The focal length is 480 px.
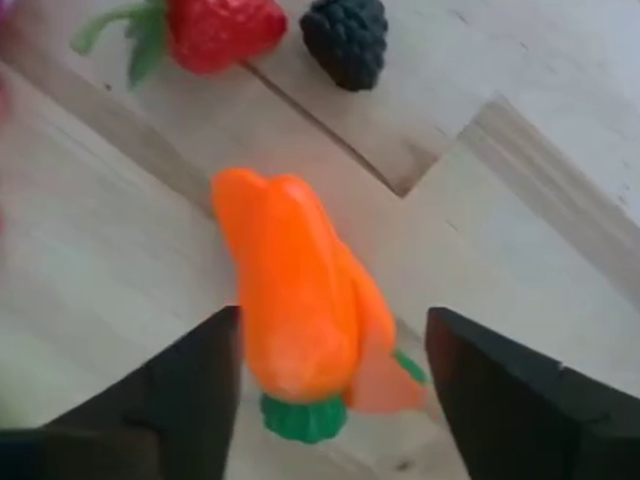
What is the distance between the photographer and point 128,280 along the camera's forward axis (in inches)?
6.27

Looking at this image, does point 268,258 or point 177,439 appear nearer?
point 177,439

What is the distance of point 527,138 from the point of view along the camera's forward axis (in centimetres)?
15.3

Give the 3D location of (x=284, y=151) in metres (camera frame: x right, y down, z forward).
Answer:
(-0.011, -0.028, 0.150)

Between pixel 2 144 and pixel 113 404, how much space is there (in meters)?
0.12

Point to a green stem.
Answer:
(305,420)

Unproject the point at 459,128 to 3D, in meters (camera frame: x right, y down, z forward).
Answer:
(0.043, -0.035, 0.151)

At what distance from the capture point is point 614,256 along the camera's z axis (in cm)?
16.7

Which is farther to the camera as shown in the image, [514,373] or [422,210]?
[422,210]

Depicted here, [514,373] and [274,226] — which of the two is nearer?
[514,373]

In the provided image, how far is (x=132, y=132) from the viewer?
0.14m

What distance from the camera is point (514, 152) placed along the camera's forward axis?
0.15m

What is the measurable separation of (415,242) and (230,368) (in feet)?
0.30

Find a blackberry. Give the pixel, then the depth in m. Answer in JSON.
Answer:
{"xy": [346, 37], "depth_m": 0.124}

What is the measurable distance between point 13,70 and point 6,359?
99mm

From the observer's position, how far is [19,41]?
0.445 feet

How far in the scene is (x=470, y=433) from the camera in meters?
0.09

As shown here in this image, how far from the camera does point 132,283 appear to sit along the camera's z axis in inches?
6.29
